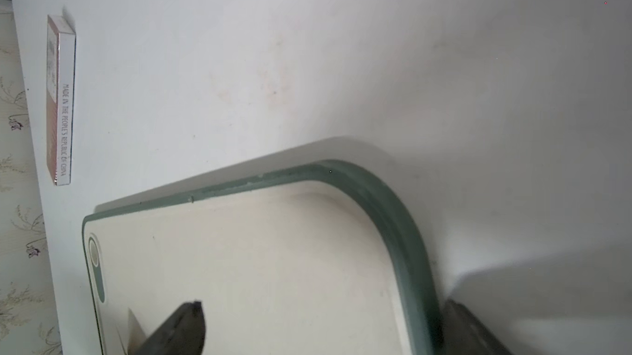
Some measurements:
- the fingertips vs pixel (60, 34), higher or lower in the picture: Lower
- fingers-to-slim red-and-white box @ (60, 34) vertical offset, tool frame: Up by 0.039 m
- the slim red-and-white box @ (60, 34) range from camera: 0.320 m
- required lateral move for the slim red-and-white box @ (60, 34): Left
